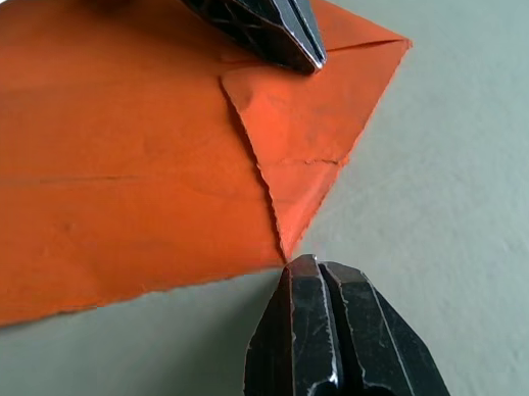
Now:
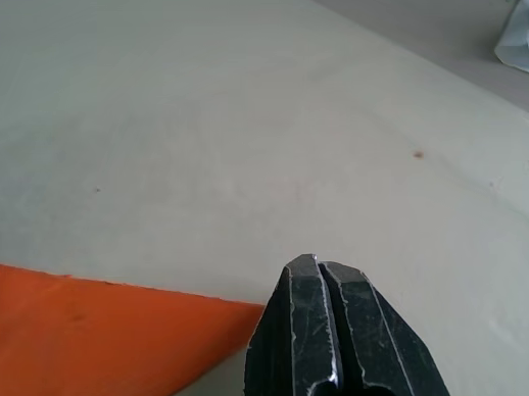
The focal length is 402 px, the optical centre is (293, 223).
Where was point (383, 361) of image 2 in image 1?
on the gripper
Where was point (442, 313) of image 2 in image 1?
[516, 29]
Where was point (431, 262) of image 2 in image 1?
[510, 2]
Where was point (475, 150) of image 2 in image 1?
out of view
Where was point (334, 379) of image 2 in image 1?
on the gripper
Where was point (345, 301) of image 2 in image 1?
on the gripper
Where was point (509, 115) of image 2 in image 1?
out of view
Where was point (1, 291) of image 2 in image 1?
out of view
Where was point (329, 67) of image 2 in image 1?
out of view
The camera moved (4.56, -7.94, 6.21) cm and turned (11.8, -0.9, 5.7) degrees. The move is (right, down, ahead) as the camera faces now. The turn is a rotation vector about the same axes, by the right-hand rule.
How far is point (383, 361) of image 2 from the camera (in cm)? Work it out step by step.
Match in image 1: it moves with the camera, so can't triangulate
Depth by eye ~ 6.2 cm
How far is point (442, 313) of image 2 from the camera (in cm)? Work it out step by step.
Match in image 1: (516, 29)
Lens distortion: small
Without the rotation = (516, 29) rotated by (-11.8, 0.9, -5.7) degrees = (492, 102)
Shift in y = 102 - 313 = -211 px
Pixels from centre = 102 - 223 = -121 px
Depth = (focal length * move down - pixels from centre * move ahead) / shift = (402 * (-7.94) - (-121) * 6.21) / (-211) = (-3191.88 - (-751.41)) / (-211) = -2440.47 / (-211) = 11.6 cm
